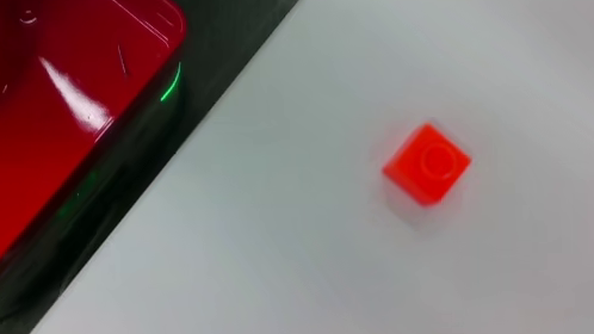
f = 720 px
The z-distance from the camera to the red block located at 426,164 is 188mm.
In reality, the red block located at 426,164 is 16mm wide.
